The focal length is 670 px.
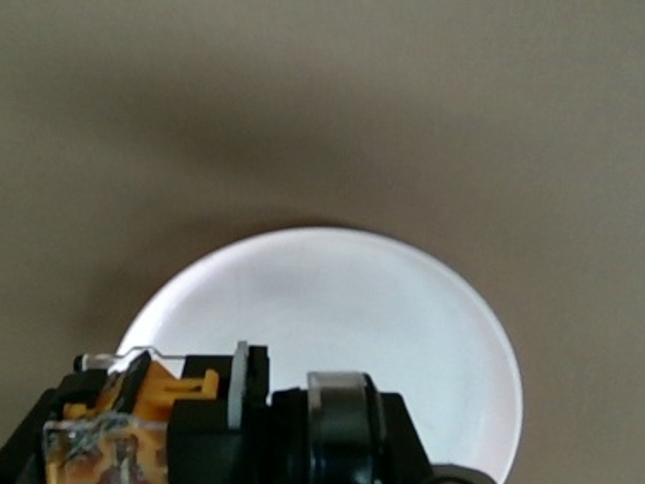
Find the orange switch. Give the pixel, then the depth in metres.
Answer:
(132,469), 0.128 metres

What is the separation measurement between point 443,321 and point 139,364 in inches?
7.48

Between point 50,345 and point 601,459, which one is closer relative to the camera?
point 50,345

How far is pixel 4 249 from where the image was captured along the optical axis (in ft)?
0.914

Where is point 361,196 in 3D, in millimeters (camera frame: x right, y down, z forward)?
(16, -20, 286)

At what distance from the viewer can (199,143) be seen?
271mm

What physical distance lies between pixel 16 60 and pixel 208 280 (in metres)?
0.121

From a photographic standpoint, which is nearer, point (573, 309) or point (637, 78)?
point (637, 78)

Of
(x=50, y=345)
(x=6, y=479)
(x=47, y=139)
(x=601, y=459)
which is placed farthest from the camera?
(x=601, y=459)

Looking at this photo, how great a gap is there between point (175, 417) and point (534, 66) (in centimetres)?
21.3

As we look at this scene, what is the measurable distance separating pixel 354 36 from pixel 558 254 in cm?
13.3

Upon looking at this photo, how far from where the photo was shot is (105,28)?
0.827ft

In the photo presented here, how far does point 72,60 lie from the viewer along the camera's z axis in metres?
0.255

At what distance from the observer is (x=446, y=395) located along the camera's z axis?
321 mm

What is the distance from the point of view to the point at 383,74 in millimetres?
269

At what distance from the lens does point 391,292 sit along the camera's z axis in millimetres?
300

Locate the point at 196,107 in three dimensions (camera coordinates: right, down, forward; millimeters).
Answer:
(-52, -55, 266)

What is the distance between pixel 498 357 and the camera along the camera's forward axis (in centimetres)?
30.7
